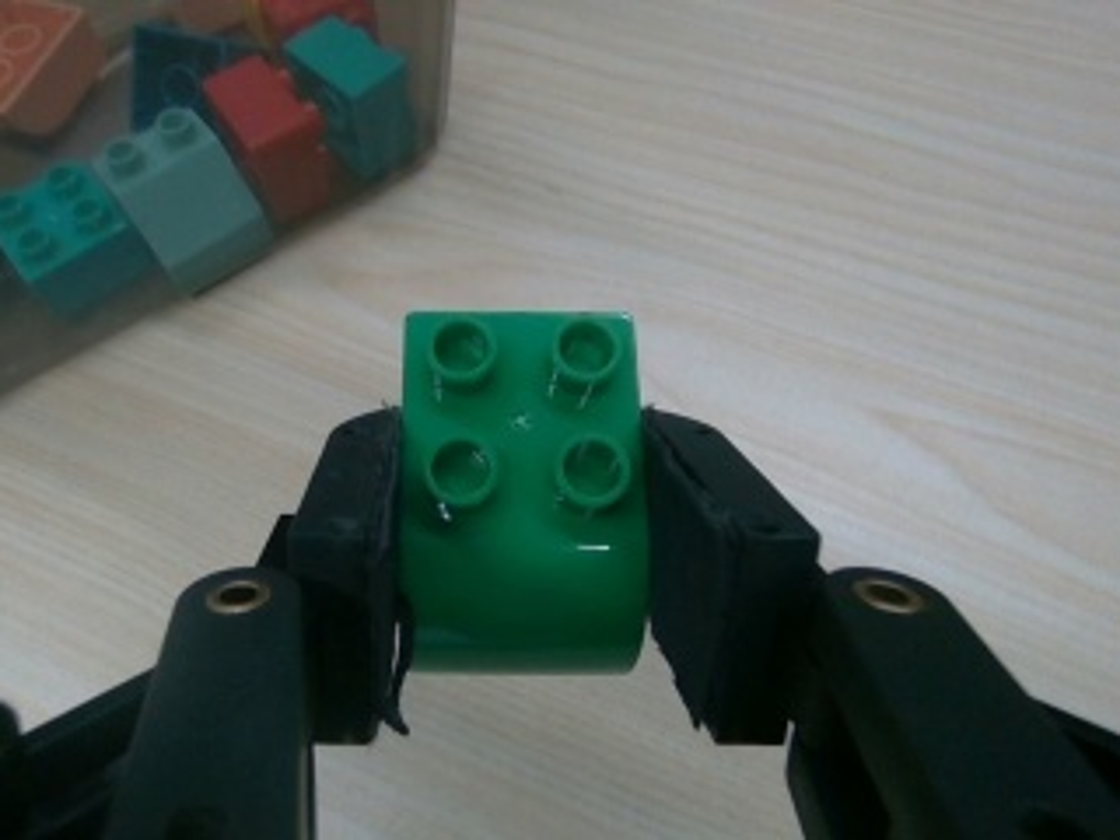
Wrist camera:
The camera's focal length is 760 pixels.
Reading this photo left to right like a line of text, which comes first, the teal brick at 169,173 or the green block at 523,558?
the teal brick
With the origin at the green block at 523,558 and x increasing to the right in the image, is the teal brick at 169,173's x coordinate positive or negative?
negative
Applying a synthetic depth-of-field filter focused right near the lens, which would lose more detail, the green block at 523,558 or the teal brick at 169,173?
the teal brick
